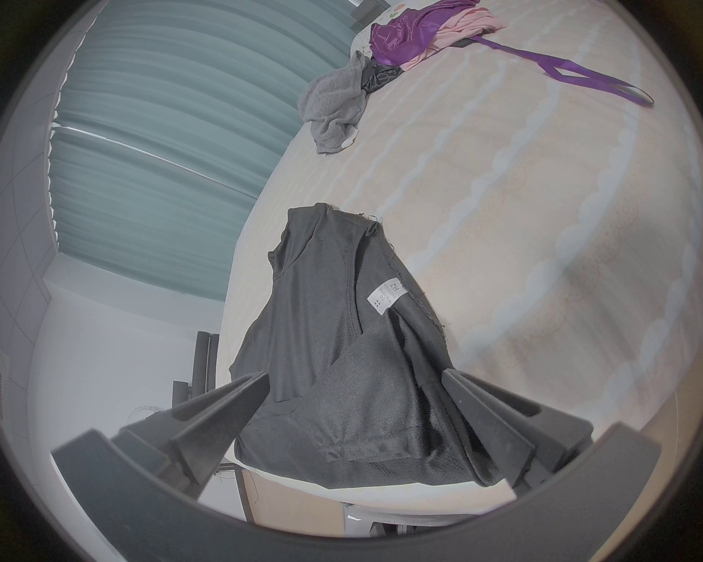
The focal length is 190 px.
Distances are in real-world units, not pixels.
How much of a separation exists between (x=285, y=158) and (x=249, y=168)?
653 millimetres

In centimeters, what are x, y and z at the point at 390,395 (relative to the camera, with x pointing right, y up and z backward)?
(2.7, -7.8, -11.6)

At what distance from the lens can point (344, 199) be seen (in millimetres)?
263

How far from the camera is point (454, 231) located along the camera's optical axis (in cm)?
13.2

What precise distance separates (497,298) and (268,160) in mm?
1703

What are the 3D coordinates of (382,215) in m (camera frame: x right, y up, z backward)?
(0.034, 0.070, -0.196)

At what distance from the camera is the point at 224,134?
1017 mm

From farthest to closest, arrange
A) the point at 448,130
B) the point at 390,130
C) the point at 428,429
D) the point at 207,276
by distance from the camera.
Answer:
the point at 207,276 → the point at 390,130 → the point at 448,130 → the point at 428,429

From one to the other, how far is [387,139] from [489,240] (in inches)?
8.41

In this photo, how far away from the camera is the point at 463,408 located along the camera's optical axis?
6.7cm

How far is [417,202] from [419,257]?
56 mm

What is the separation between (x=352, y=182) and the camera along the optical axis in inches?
10.29

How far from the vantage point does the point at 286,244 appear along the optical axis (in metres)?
0.378

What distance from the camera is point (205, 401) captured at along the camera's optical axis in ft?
0.171

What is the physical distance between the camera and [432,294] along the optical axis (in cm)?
13.5

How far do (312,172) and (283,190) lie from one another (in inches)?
9.60

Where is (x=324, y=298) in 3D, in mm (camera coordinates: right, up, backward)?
(-32, -22, -226)

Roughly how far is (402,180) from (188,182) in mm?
1860

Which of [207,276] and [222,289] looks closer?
[207,276]

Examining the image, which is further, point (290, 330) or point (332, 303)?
point (290, 330)

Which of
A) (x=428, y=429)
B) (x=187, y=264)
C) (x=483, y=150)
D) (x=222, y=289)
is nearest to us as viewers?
(x=428, y=429)

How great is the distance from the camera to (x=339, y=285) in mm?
209

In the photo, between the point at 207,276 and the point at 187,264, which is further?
the point at 207,276
